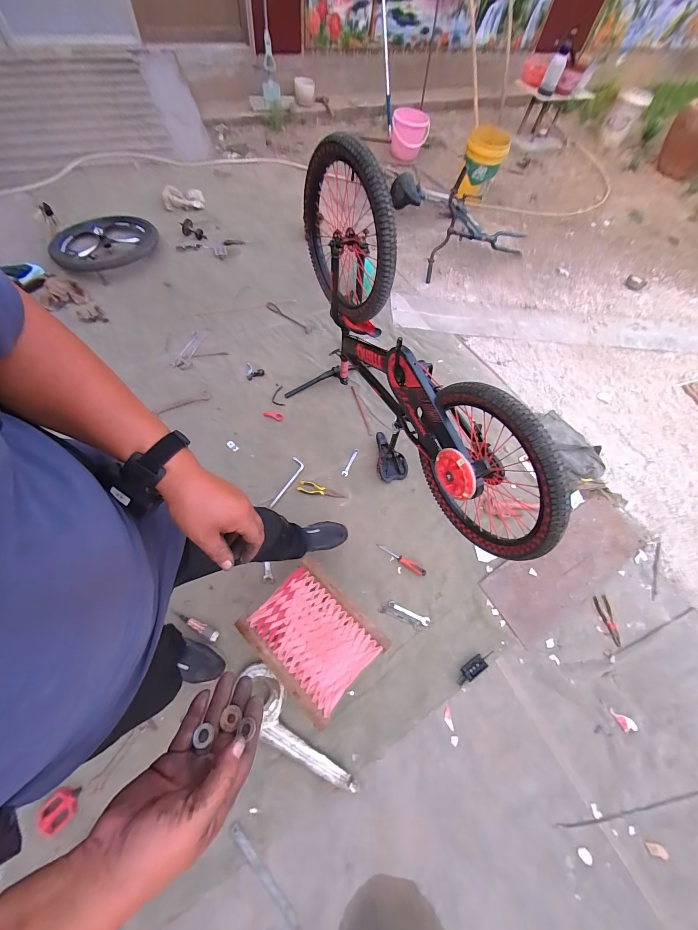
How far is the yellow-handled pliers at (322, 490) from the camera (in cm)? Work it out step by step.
Opposite edges: (299, 481), (343, 498)
Physical size across the view ≈ 19.2 cm
Apparent size = √((343 − 299)² + (498 − 481)²) = 47 px
Focal length ≈ 330 px
Distance from the camera = focal length × physical size / apparent size = 330 × 19.2 / 47 = 134.8 cm
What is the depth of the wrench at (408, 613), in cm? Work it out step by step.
Opposite edges: (387, 605), (429, 624)
Physical size across the view ≈ 16.7 cm
Apparent size = √((429 − 387)² + (624 − 605)²) = 46 px
Distance from the camera = focal length × physical size / apparent size = 330 × 16.7 / 46 = 119.8 cm
